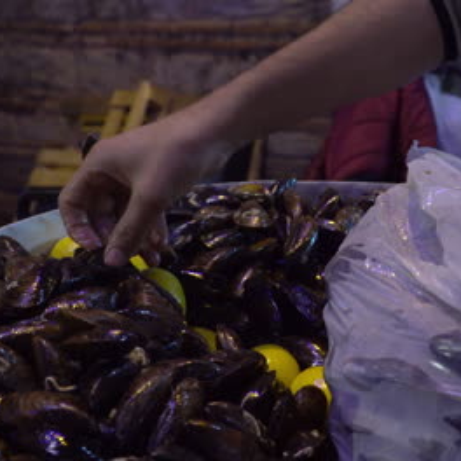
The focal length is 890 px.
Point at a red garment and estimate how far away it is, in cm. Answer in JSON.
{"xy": [376, 137], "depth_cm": 151.8}
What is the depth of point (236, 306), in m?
0.746
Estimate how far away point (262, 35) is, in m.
2.030
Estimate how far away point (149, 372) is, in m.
0.604
